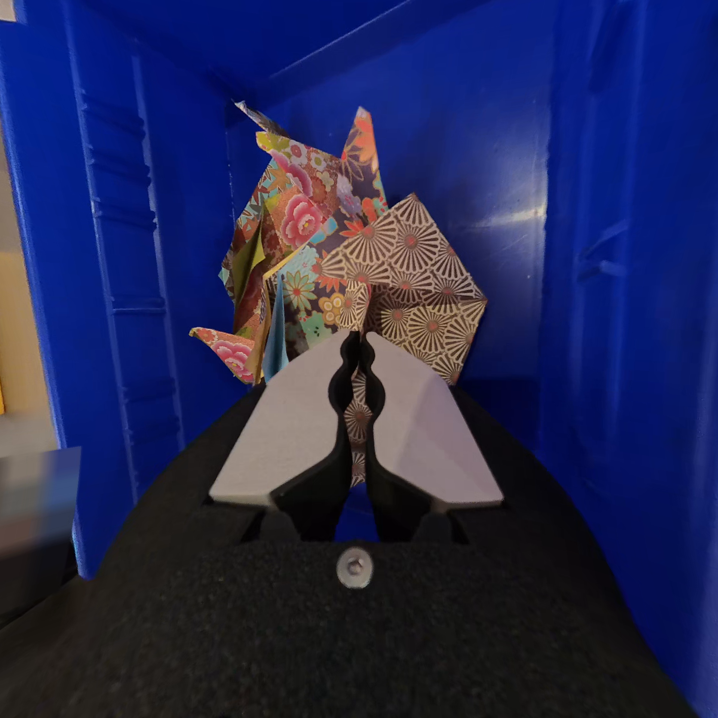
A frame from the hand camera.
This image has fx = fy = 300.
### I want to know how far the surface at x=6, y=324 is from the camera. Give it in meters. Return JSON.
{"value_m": 0.451}

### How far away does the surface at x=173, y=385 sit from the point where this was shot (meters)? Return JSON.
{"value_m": 0.178}

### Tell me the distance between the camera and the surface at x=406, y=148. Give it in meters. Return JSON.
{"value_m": 0.146}

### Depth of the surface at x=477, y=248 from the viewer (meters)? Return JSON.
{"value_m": 0.137}

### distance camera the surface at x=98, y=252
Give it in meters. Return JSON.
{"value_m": 0.146}

